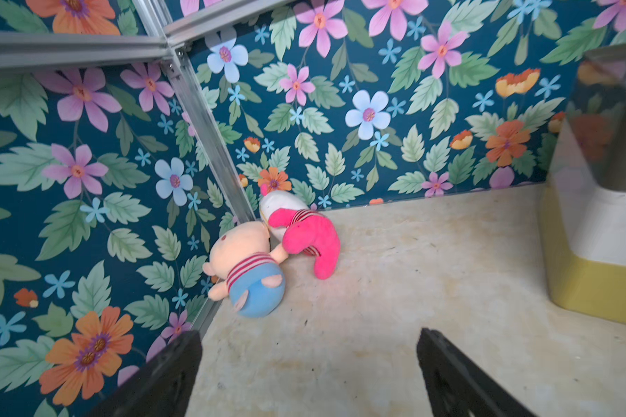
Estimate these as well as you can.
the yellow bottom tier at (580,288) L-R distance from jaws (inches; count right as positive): +11
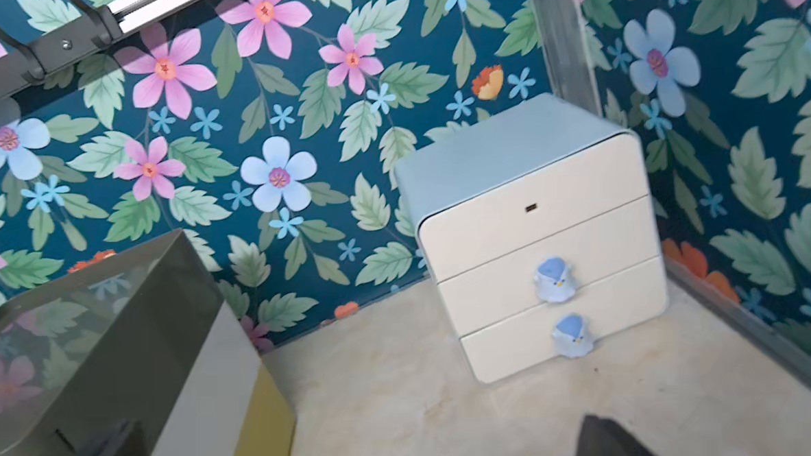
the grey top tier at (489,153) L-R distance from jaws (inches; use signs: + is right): +5
